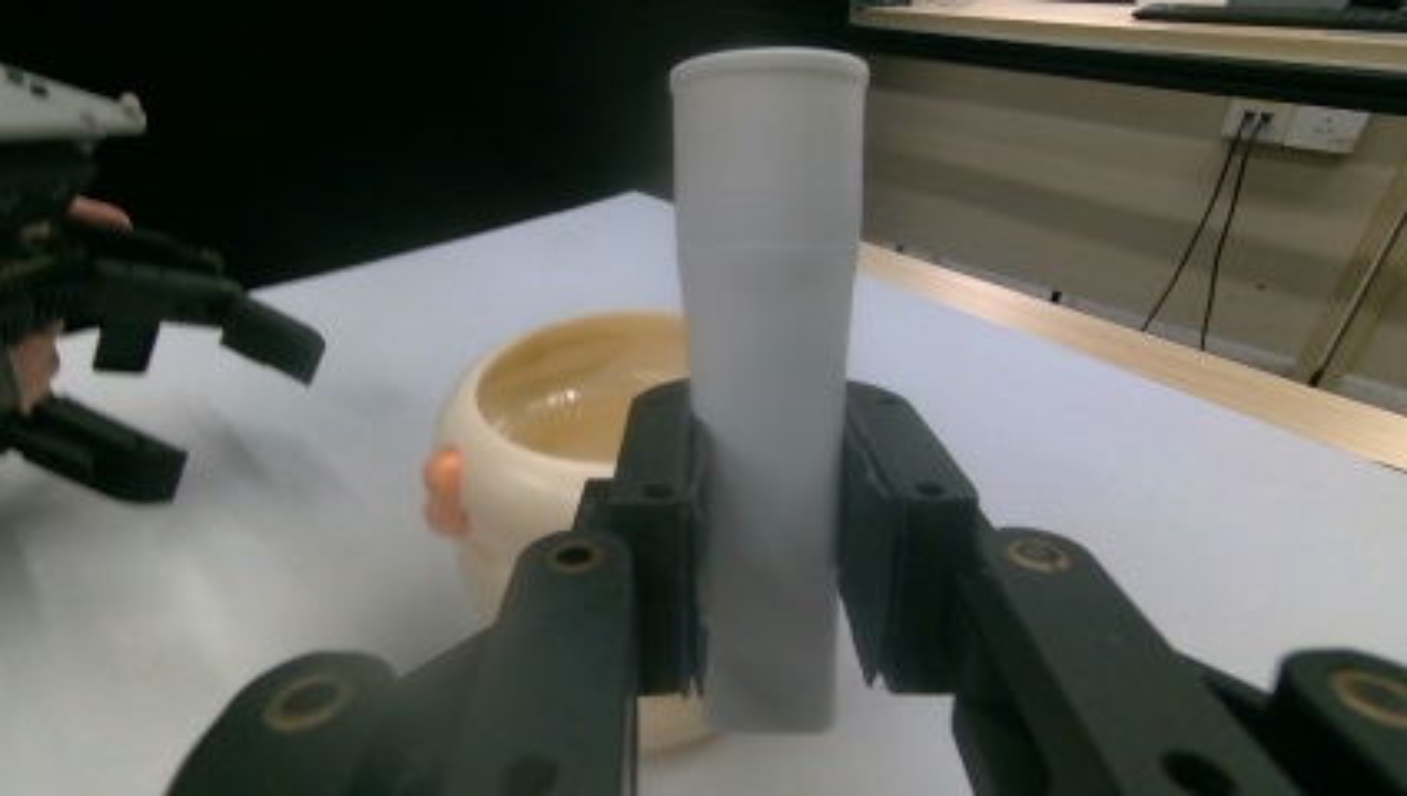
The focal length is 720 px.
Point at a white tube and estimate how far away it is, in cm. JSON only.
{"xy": [768, 104], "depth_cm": 8.1}
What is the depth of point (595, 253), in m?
0.532
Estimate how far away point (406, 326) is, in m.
0.433
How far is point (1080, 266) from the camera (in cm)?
151.2
